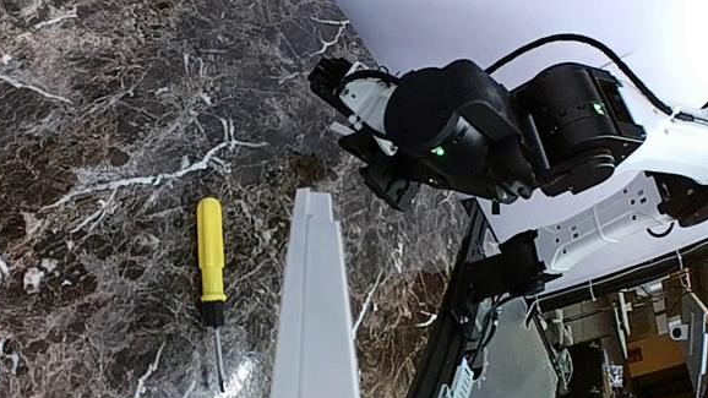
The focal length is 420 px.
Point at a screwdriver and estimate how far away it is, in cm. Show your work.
Location: (210, 210)
Endpoints: (208, 197), (216, 356)
Span in the image = √((216 − 208)² + (356 − 197)²) = 159 px
True span ≈ 12.1 cm
Depth = focal length × true span / span in the image = 420 × 12.1 / 159 = 32.0 cm
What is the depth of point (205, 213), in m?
0.314
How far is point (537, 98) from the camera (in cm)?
26.1
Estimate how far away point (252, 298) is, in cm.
33.4
